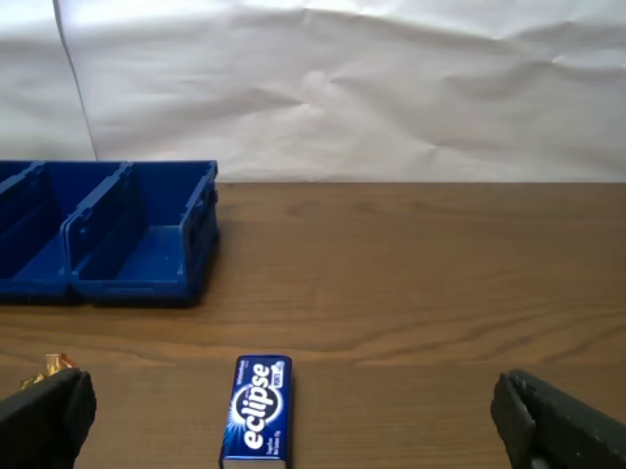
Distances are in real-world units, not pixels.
As the crow flies, point (175, 28) to point (575, 392) is 21.3 inches.
As the crow flies, point (382, 330) to point (218, 155) is 14.0 inches.
As the crow flies, point (566, 429) to point (174, 100) is 22.3 inches.
Between point (76, 31) and point (566, 429), the one that comes first in depth is point (566, 429).
Looking at point (382, 330) and point (174, 100), the camera sits closer to point (382, 330).
Between point (175, 28) and point (218, 155), the one closer to the camera is point (175, 28).
Seen from the camera, point (575, 392) lies at a depth of 12.0 inches.
